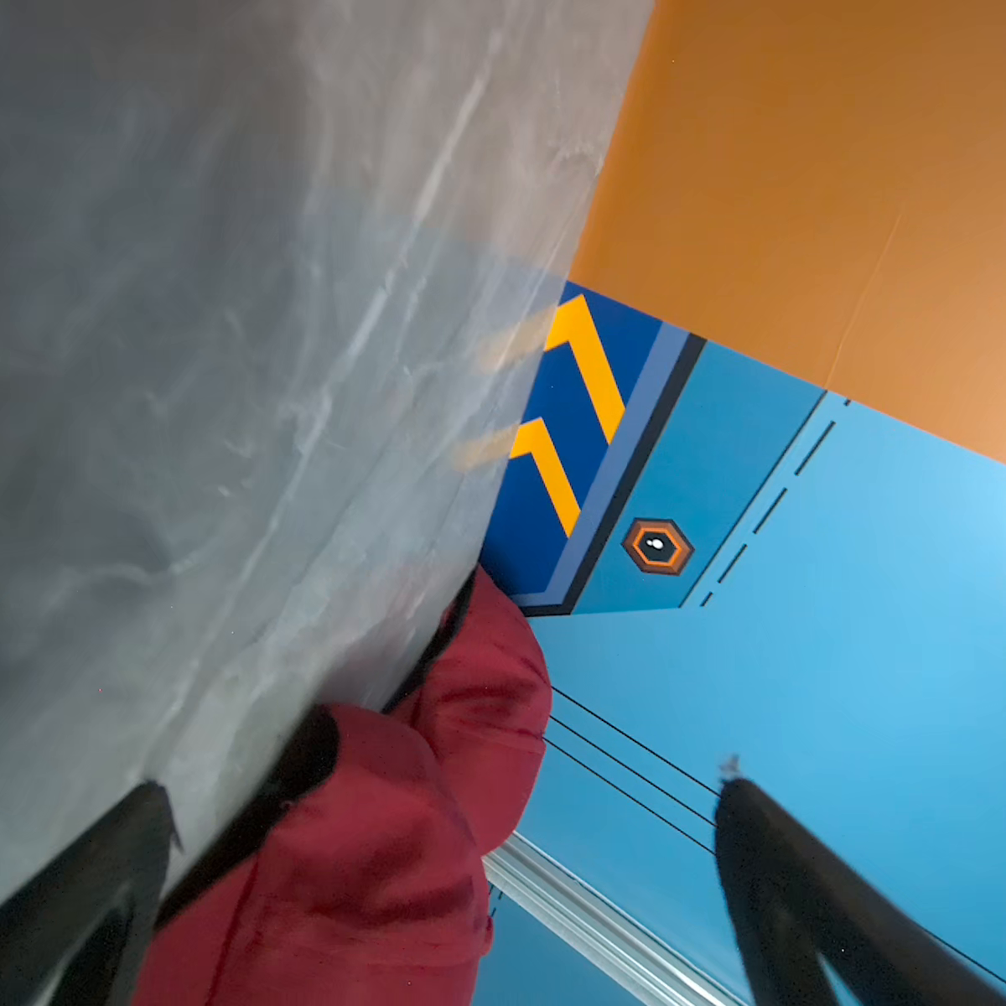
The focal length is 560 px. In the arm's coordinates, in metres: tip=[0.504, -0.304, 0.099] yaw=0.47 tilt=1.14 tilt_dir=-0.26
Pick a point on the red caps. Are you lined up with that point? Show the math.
Red caps: pixel (385, 836)
Spot straight below the gripper: (124, 572)
Error right in the picture ≈ -0.024 m (as if seen from straight overhead; perspective puts the point's pixel right of the landing spot)
Error up in the picture ≈ -0.146 m
Picture right, in the arm's axes = (cos(yaw), sin(yaw)) = (cos(0.47), sin(0.47)) = (0.892, 0.453)
Picture up, in the arm's axes = (-sin(yaw), cos(yaw)) = (-0.453, 0.892)
Move = error right · picture right + error up · picture up = -0.024 · (0.892, 0.453) + (-0.146) · (-0.453, 0.892) = (0.045, -0.141) m
New position = tip + move = (0.504, -0.304) + (0.045, -0.141) = (0.549, -0.445) m
Length of the move = √(0.045² + (-0.141)²) = 0.148 m
Lined up (within 0.02 m)? 0.148 ≥ 0.02, so no
